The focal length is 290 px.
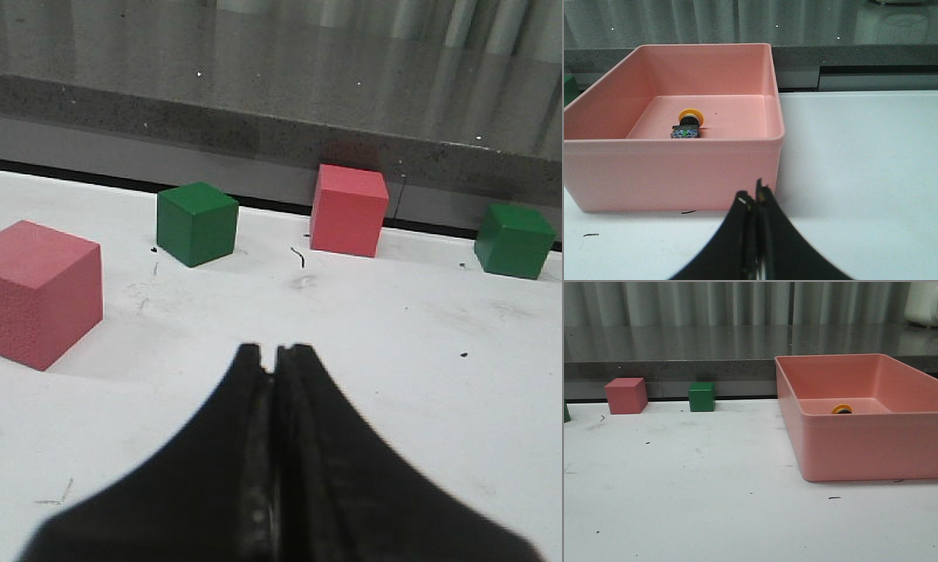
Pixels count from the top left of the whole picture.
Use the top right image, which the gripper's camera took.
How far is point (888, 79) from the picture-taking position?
57.8cm

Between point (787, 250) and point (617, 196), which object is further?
point (617, 196)

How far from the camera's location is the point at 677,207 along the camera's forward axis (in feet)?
1.043

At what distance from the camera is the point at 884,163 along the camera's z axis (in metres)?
0.390

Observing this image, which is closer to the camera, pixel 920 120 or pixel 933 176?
pixel 933 176

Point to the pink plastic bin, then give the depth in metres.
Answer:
[676,169], 0.283 metres

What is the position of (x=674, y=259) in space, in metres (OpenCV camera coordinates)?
(-0.070, 0.120, 0.275)

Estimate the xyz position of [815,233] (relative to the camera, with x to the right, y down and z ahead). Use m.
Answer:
(0.068, 0.103, 0.296)

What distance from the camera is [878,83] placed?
0.583 meters

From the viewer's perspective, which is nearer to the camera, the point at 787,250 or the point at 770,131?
the point at 787,250

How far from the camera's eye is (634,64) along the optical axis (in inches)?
19.41

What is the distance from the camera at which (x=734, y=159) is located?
0.900 feet

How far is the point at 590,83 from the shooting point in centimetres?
58.8

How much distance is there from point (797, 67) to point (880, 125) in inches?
7.52

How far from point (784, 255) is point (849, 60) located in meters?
0.538

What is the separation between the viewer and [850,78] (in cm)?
57.9

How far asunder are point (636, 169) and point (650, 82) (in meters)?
0.310

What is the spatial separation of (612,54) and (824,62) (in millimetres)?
402

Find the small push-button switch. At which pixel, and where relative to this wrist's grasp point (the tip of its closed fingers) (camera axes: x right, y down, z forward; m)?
(687, 123), offset (-0.094, -0.046, 0.308)
